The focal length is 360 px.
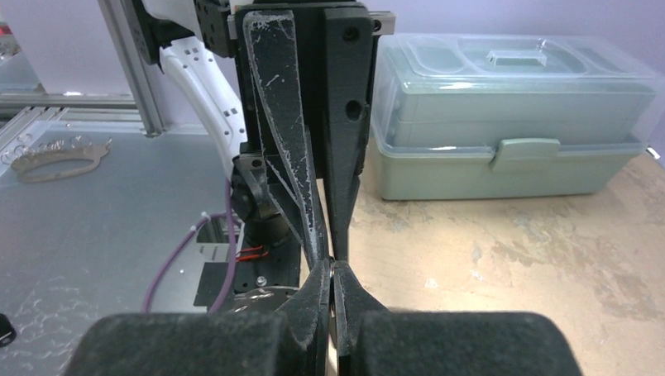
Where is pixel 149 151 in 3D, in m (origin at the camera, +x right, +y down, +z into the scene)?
(-0.341, -0.068, 0.673)

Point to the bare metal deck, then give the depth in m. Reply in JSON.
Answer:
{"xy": [79, 240], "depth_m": 0.518}

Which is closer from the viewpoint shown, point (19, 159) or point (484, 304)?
point (484, 304)

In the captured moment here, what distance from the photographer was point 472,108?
48.7 centimetres

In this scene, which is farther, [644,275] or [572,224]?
[572,224]

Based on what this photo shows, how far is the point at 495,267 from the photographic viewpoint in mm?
510

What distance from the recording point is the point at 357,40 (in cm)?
15.9

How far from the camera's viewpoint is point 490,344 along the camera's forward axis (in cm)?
3.2

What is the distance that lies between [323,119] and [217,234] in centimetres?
41.2

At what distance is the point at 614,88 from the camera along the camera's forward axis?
491 mm

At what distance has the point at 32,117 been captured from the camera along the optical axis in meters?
0.739

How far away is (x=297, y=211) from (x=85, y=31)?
80.7cm

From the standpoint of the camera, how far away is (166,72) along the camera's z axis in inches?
18.50

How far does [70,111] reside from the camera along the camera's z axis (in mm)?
768

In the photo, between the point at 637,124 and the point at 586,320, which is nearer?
the point at 586,320

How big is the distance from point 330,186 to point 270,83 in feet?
0.174

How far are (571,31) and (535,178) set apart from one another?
0.286m

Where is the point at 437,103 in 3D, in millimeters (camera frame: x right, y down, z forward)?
(140, -113, 480)
